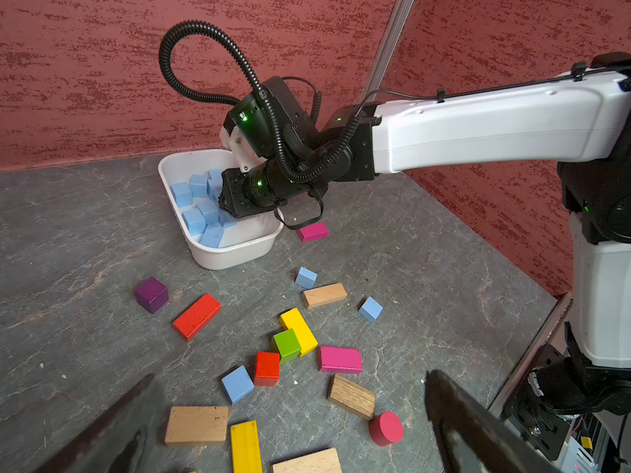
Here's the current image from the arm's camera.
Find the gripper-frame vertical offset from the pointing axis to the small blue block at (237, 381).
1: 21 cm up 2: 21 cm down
2: 21 cm down
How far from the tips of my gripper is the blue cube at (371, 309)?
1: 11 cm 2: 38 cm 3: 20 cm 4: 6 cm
2: 38 cm
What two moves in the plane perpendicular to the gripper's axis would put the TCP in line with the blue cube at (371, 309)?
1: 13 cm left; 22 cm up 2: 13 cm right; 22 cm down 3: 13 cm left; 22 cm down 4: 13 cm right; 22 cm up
2: 13 cm right; 22 cm down
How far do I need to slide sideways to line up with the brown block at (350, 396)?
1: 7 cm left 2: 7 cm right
2: 7 cm right
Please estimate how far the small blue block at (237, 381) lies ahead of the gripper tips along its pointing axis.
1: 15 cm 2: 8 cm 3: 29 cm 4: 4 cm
1: 15 cm
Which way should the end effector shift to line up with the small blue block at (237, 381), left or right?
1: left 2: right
1: left
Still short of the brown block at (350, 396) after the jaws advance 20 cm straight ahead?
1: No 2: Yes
1: No
